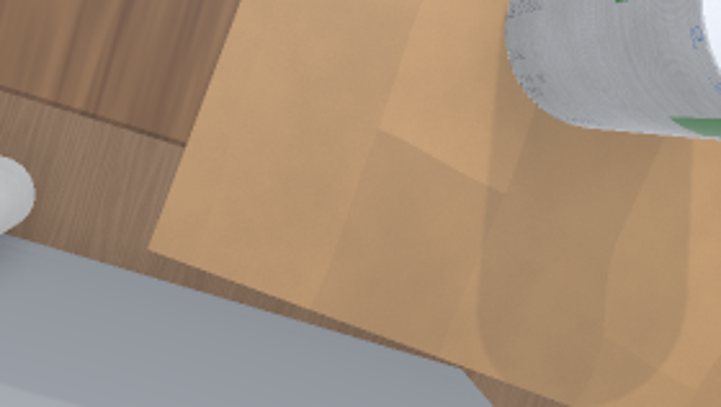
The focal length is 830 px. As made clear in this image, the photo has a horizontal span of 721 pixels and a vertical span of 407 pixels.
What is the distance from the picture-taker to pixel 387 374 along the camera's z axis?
0.943 metres

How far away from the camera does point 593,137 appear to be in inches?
11.62

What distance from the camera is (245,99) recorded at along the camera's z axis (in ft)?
0.901

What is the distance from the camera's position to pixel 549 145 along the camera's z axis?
0.961 ft

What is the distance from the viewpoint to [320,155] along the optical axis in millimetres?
281

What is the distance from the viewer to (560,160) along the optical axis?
0.294m

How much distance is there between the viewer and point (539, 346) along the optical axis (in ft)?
0.991

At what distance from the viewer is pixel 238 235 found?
28.0 cm
